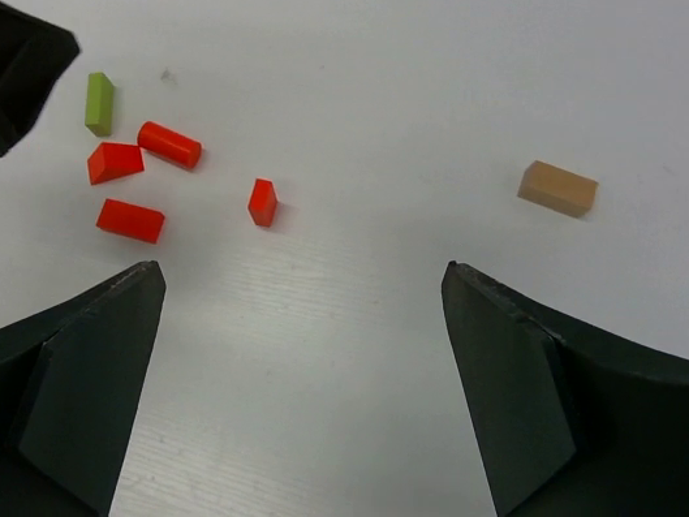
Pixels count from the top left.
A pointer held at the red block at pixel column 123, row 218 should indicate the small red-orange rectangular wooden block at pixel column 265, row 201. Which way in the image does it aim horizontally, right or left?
right
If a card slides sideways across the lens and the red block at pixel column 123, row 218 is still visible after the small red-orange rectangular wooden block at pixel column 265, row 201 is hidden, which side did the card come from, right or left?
right
